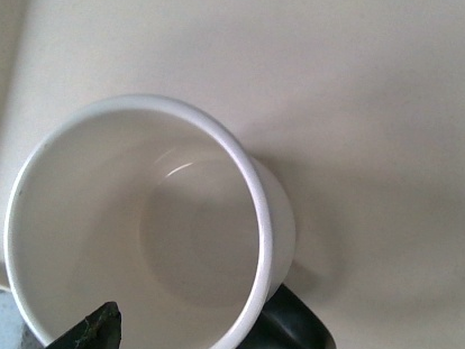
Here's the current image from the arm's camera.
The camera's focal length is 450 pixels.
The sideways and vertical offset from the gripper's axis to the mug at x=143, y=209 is 2.9 inches left and 1.7 inches down.
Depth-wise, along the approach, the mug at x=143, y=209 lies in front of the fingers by 5.1 inches.
